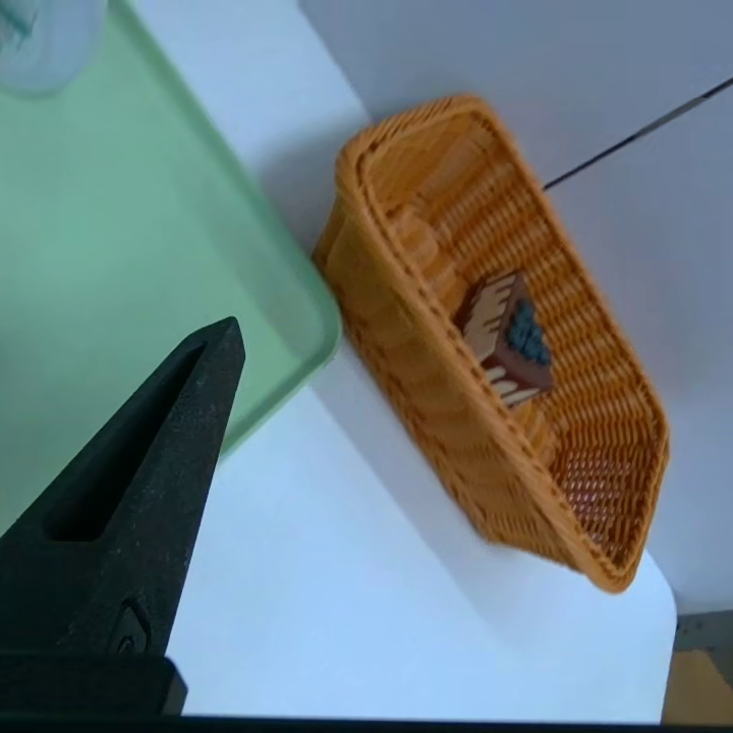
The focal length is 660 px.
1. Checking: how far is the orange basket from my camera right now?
Roughly 0.476 m.
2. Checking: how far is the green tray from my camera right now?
Roughly 0.274 m.
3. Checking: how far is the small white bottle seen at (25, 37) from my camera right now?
Roughly 0.263 m.
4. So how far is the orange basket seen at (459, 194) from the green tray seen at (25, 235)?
It comes to 0.285 m.
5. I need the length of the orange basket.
Approximately 0.289 m.
